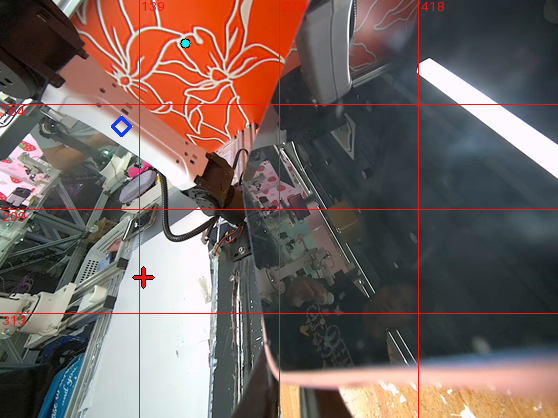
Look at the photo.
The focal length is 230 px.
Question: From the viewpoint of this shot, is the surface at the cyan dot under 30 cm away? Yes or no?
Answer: No

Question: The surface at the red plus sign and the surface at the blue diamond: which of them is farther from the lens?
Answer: The surface at the red plus sign

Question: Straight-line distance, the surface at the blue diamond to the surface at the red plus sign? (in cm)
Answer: Approximately 45.1 cm

